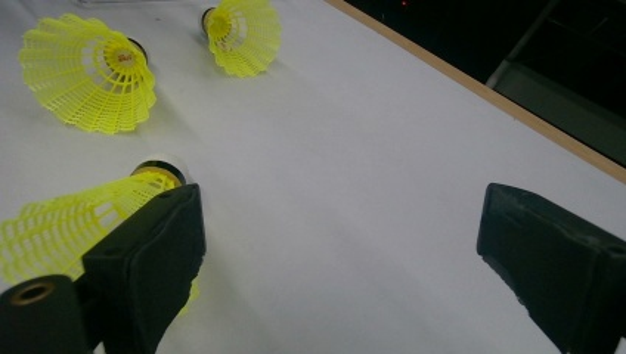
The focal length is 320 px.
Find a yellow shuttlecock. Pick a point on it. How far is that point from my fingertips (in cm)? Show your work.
Where the fingertips would meet: pixel (337, 195), depth ~ 11.2 cm
Yellow shuttlecock: pixel (239, 24), depth ~ 28.7 cm
Ahead = object depth - fingertip depth = 28.7 - 11.2 = 17.5 cm
Right of the fingertips ~ -7.4 cm
Down from the fingertips ~ -14.4 cm
Distance = sqrt(ahead**2 + right**2 + down**2) = sqrt(17.5**2 + (-7.4)**2 + (-14.4)**2) = 23.8 cm
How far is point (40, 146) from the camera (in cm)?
17.7
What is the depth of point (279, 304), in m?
0.154
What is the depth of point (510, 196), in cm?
8.3
